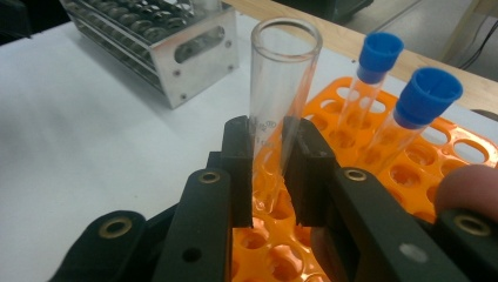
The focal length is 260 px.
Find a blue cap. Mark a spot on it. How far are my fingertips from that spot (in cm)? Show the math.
Where the fingertips would meet: at (268, 155), depth: about 11.2 cm
Blue cap: at (432, 89), depth: about 9.1 cm
Ahead = object depth - fingertip depth = 9.1 - 11.2 = -2.1 cm
Right of the fingertips: about 5.8 cm
Down from the fingertips: about -2.5 cm
Straight-line distance = sqrt(ahead^2 + right^2 + down^2) = sqrt((-2.1)^2 + 5.8^2 + (-2.5)^2) = 6.7 cm
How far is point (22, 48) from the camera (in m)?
0.362
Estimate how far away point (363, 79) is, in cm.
12.4
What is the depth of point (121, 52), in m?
0.295
